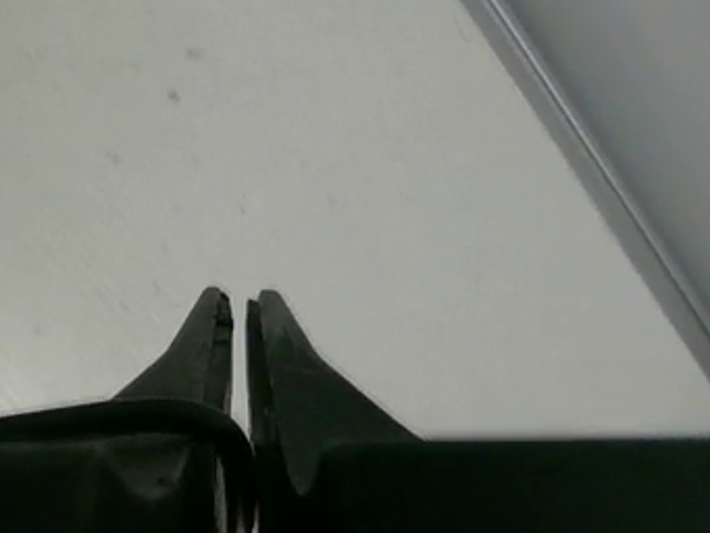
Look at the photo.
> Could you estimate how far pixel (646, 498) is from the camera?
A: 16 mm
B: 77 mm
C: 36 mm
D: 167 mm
C: 36 mm
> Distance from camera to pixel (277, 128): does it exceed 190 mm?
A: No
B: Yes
B: Yes
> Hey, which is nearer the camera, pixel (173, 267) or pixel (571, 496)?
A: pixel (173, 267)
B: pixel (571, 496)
B: pixel (571, 496)
